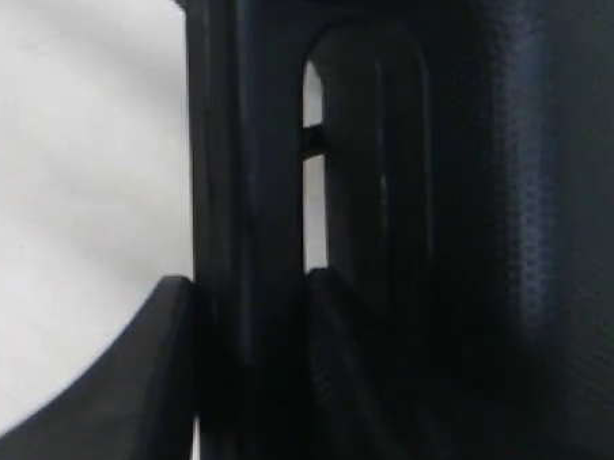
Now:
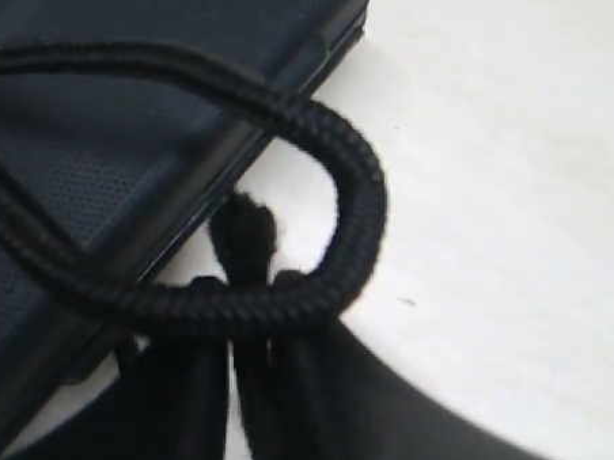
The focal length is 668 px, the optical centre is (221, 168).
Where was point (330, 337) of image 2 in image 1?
on the gripper
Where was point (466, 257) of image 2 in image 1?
out of view
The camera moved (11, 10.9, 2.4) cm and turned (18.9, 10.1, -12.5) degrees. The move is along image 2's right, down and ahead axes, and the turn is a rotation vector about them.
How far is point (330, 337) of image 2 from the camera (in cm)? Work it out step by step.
Same point in image 1: it moves with the camera, so can't triangulate
Depth by eye ~ 10.0 cm
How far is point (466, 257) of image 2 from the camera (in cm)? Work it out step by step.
Same point in image 1: out of view, so can't triangulate
Depth by eye ~ 21.4 cm
